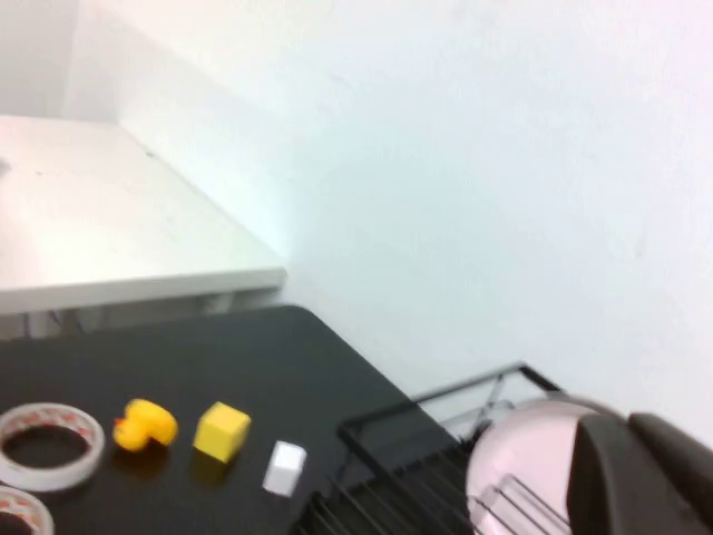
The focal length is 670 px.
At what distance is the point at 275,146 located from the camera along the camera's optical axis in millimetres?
1011

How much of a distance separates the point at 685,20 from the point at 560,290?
0.284m

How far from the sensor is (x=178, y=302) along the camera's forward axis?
929 millimetres

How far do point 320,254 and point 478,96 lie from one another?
1.111 ft

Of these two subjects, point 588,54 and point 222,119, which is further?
point 222,119

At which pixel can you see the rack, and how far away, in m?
(422,446), 0.713 m

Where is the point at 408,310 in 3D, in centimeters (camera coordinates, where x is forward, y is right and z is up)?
(89.0, 7.1, -3.7)

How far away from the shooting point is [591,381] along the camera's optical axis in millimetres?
731

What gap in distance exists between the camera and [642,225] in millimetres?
666

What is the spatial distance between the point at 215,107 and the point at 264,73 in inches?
5.22

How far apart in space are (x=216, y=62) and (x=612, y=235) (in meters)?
0.687

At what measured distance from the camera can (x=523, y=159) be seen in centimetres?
73.8

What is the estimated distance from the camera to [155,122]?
1219 mm

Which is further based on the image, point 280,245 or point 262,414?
point 280,245

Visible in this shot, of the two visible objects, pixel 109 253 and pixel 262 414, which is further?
pixel 109 253

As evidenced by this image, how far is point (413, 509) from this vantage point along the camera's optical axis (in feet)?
2.042

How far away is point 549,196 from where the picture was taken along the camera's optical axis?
72.5 cm

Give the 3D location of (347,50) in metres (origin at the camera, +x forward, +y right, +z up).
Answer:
(0.886, -0.010, 0.302)
